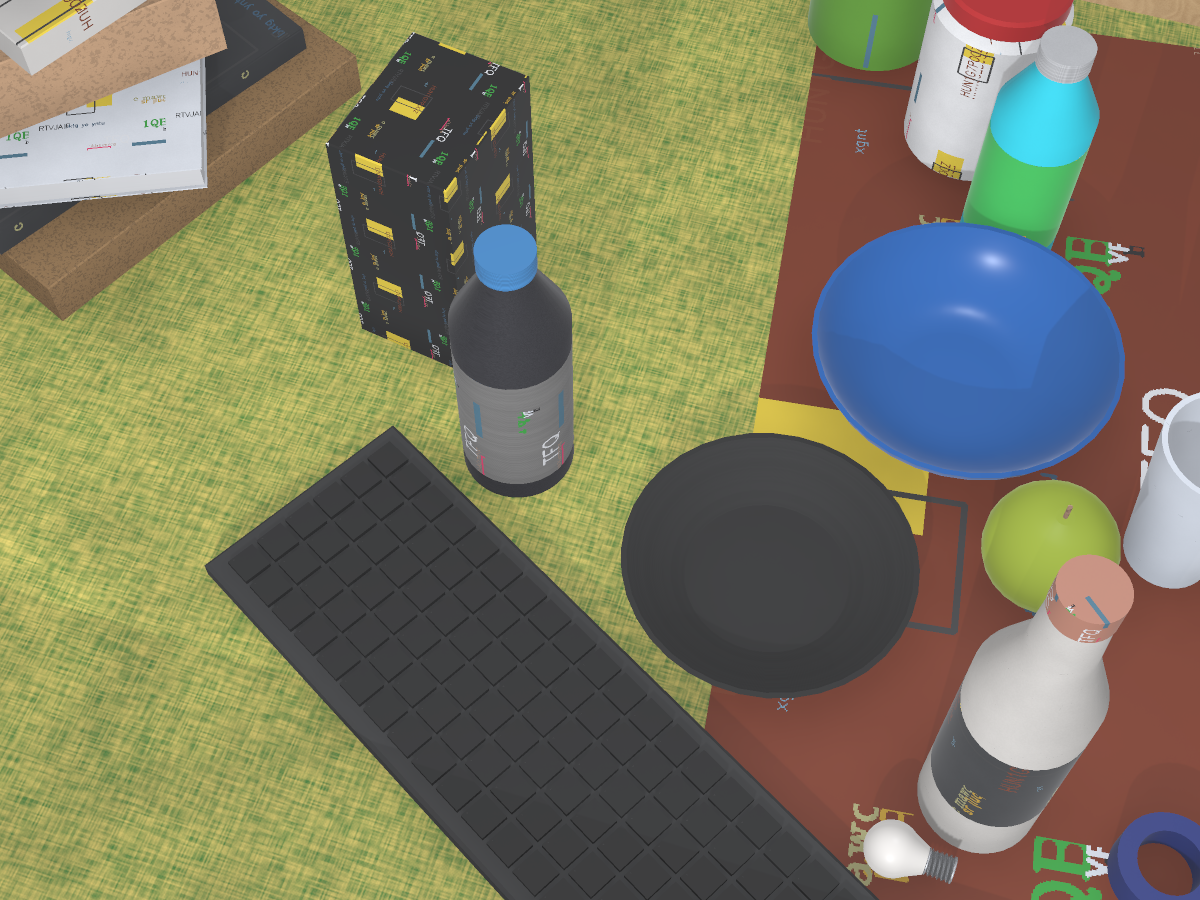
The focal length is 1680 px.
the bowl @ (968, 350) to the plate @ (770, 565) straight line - 19 cm
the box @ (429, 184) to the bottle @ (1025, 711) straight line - 38 cm
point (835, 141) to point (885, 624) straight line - 35 cm
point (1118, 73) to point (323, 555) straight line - 61 cm
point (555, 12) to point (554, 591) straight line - 44 cm
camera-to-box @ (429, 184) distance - 84 cm
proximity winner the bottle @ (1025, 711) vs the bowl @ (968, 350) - the bottle
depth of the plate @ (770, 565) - 91 cm
